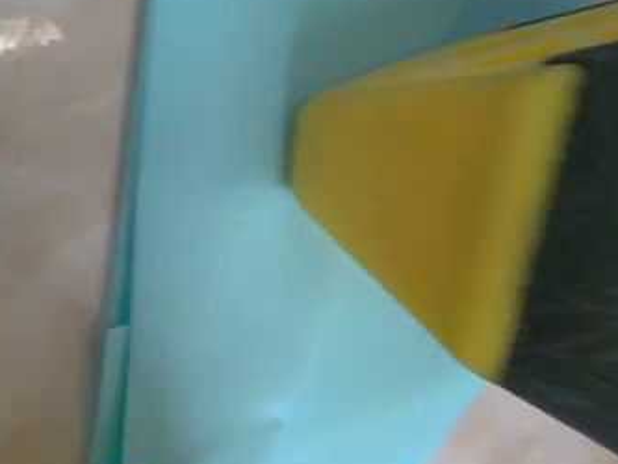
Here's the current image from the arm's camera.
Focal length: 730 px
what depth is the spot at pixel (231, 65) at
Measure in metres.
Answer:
0.095 m
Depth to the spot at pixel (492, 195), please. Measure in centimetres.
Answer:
7.3 cm
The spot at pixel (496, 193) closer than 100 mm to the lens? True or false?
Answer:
True
